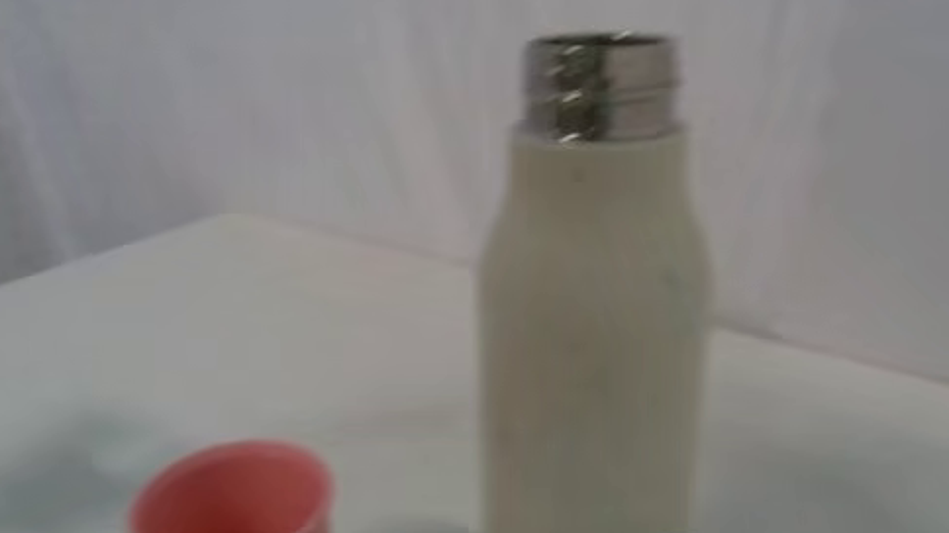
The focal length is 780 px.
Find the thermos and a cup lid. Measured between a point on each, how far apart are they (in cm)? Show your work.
Thermos: pixel (593, 408), depth ≈ 21.1 cm
Cup lid: pixel (602, 91), depth ≈ 18.4 cm
Offset in the image plane ≈ 7.9 cm
Depth offset = 21.1 − 18.4 = 2.7 cm
Total distance = √(offset in the image plane² + depth offset²) = √(7.9² + 2.7²) = 8.3 cm
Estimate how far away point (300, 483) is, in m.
0.286
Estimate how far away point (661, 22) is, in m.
0.473
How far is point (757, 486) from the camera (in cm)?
38.1
